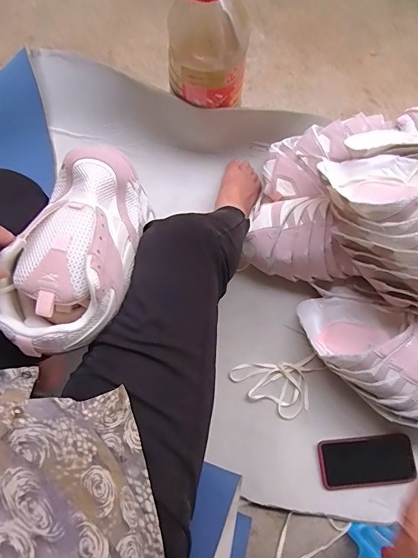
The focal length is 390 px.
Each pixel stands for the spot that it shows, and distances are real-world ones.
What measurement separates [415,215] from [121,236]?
388 mm

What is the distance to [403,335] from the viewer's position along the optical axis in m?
0.598

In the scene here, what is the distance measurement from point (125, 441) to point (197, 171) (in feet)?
2.234

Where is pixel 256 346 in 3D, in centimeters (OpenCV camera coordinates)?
(9.1, 13.1, 75.0)

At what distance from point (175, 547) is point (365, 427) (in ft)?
1.635

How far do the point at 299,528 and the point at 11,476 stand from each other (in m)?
0.644

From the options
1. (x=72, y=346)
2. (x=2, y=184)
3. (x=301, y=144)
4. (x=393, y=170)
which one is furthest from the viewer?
(x=301, y=144)

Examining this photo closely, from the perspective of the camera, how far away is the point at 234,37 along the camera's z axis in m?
0.655

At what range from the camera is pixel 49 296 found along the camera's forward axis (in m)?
0.370

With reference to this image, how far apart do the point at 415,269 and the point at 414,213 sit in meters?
0.076

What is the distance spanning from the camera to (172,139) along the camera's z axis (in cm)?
85.1

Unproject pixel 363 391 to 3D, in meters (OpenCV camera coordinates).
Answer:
(0.252, 0.183, 0.633)

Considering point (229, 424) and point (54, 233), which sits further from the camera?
point (229, 424)

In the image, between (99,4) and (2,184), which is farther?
(99,4)

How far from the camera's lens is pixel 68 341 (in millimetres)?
375

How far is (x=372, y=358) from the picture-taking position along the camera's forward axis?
1.980ft

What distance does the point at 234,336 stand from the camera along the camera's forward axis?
749mm

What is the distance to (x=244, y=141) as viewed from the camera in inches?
34.40

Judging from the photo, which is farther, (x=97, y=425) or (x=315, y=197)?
(x=315, y=197)

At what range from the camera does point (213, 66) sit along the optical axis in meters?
0.681

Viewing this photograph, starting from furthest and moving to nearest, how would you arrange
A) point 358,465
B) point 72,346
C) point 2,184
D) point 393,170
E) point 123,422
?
point 358,465 > point 393,170 > point 2,184 > point 72,346 > point 123,422

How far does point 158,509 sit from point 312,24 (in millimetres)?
1163

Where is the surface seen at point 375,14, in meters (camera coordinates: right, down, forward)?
(0.437, -0.691, 1.050)
